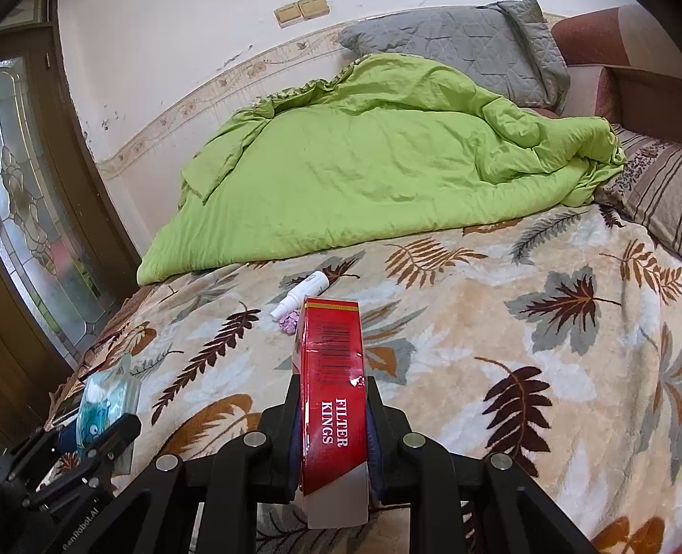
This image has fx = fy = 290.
Given the surface at (221, 183) and the surface at (388, 490), return the one closer to the camera. Format: JSON
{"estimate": "surface at (388, 490)"}

The surface at (238, 377) and the surface at (521, 230): distance, in inches? Format: JSON
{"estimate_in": 19.0}

Looking at this photo, what's the depth of the surface at (107, 468), in inches? Format: JSON
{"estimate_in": 3.9}

I want to know how far the surface at (521, 230) is from the camera. [inches] Format: JSON
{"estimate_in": 16.4}

What is the true 3D distance from the surface at (107, 468) to the surface at (388, 490), in inches? Format: JSON
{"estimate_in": 6.4}

For this image, is the camera closer to the surface at (157, 337) or not, when compared with the surface at (238, 377)? Format: JSON
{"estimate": false}

Distance from camera to the surface at (453, 190): does it exceed 10in? Format: JSON
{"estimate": true}

